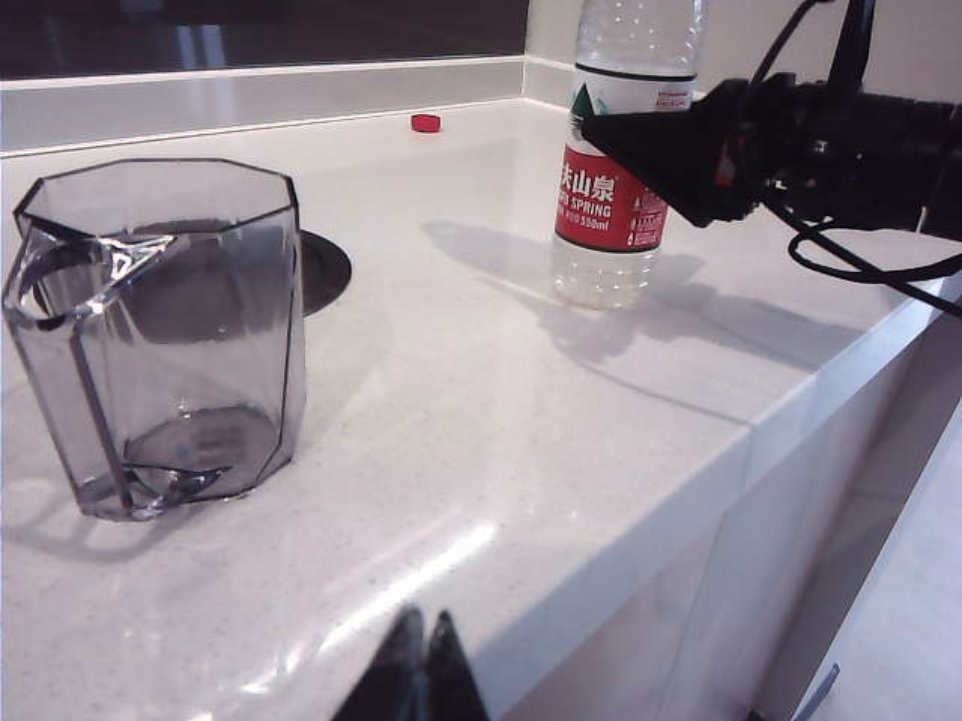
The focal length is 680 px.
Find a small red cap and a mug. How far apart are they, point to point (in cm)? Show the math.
Small red cap: at (427, 123), depth ≈ 74.5 cm
Mug: at (166, 332), depth ≈ 19.0 cm
Difference in the image plane ≈ 25.2 cm
Depth difference = 74.5 - 19.0 = 55.5 cm
Total distance = sqrt(difference in the image plane^2 + depth difference^2) = sqrt(25.2^2 + 55.5^2) = 61.0 cm
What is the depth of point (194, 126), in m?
0.676
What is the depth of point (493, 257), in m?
0.454
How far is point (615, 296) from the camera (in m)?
0.401
